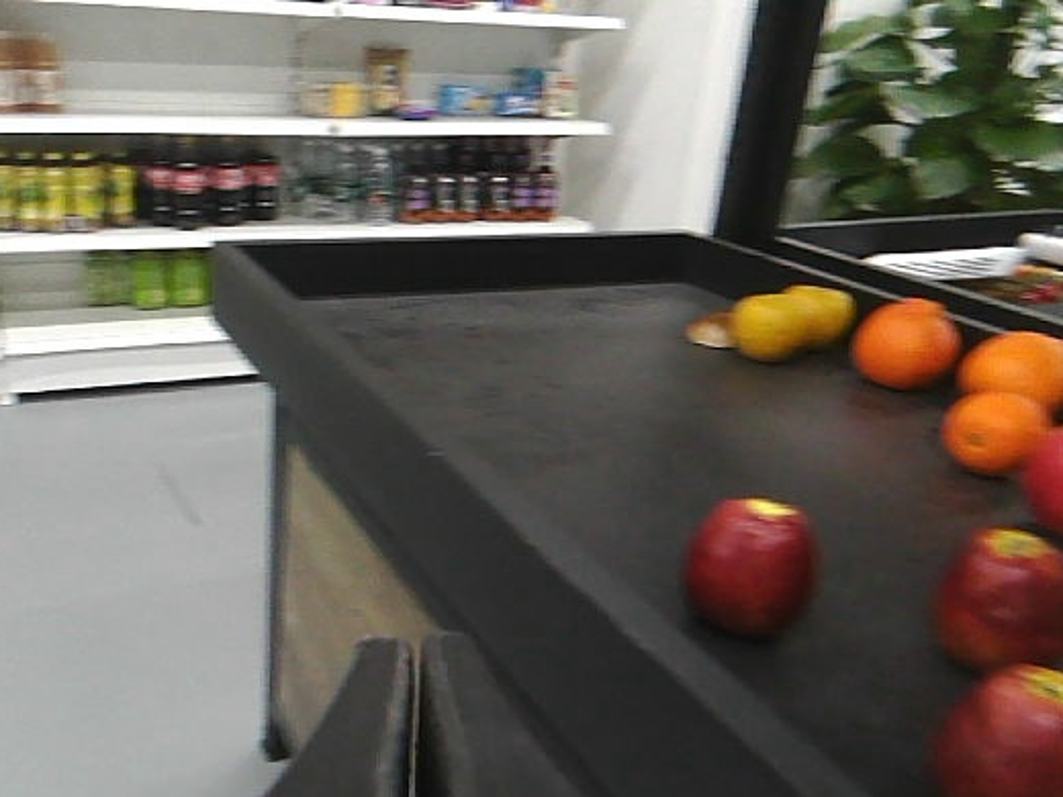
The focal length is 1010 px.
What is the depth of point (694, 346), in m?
1.189
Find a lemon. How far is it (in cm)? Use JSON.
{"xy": [767, 321], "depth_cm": 112.7}
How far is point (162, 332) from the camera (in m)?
2.836
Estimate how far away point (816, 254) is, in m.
1.411
